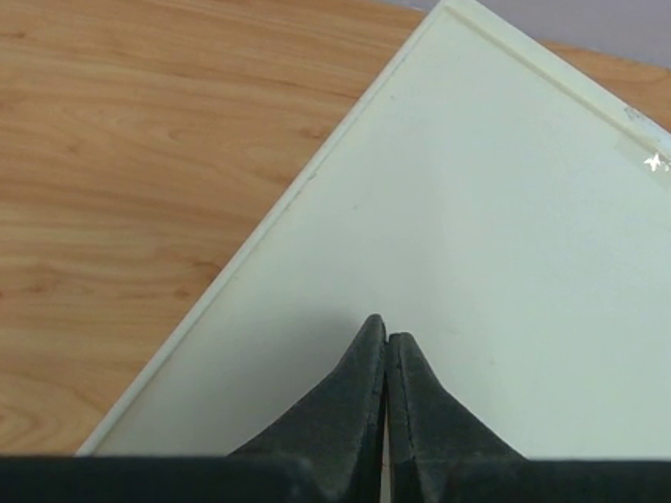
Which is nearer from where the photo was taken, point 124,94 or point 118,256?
point 118,256

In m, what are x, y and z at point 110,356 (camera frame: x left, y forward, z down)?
(0.119, 0.372, 0.056)

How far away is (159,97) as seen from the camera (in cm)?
44.2

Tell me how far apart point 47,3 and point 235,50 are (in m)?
0.121

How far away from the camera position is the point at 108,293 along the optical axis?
386 millimetres

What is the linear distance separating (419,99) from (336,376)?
95mm

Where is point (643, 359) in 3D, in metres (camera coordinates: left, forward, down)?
(-0.079, 0.166, 0.028)

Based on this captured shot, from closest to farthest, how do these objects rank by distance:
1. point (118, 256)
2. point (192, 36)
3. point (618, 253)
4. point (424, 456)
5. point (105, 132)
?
point (424, 456) → point (618, 253) → point (118, 256) → point (105, 132) → point (192, 36)

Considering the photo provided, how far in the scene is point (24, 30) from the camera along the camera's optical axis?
44.0 cm

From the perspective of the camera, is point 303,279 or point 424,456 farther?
point 303,279

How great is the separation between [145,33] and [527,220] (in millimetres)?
361

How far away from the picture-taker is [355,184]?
167 millimetres

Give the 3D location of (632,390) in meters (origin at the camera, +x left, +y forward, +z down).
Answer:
(-0.074, 0.162, 0.035)

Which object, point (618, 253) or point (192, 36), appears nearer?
point (618, 253)

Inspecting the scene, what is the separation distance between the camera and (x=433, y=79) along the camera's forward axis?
184mm

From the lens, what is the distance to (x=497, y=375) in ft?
0.516

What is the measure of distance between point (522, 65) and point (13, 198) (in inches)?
12.25

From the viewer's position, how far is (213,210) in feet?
1.377

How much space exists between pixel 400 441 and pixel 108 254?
33.8cm

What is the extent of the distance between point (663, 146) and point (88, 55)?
369mm

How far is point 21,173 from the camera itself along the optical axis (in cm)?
40.2

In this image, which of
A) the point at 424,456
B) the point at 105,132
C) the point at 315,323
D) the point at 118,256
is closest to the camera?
the point at 424,456

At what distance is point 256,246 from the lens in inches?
6.15
